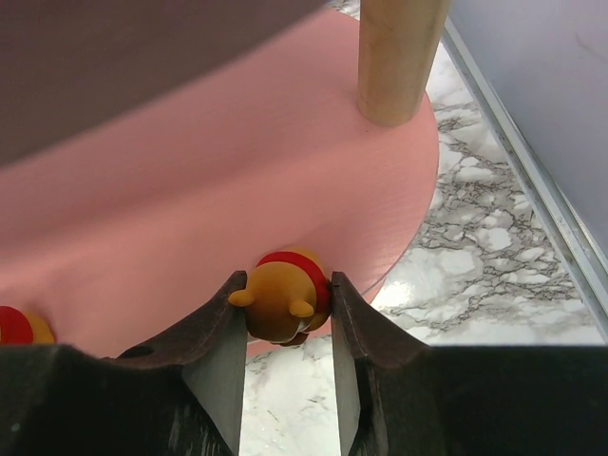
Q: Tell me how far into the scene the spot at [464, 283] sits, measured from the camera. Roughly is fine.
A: 338 millimeters
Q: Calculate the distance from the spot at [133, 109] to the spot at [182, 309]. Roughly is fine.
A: 106 millimeters
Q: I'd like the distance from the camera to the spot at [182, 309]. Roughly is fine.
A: 160 millimeters
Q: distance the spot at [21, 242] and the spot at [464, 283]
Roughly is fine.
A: 326 millimeters
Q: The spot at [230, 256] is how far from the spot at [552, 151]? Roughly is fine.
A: 355 millimeters
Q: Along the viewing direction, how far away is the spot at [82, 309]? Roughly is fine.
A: 165 millimeters
